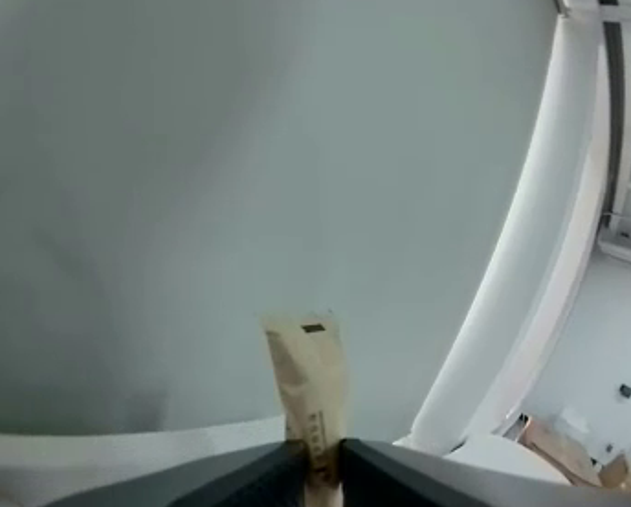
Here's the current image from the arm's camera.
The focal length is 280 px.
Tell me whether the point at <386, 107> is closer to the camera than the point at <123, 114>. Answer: No
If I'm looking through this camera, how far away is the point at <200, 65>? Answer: ~24.0 centimetres
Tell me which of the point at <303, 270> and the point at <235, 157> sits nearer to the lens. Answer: The point at <235, 157>
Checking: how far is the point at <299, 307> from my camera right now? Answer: ~38.9 centimetres
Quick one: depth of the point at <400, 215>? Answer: ~48.0 centimetres
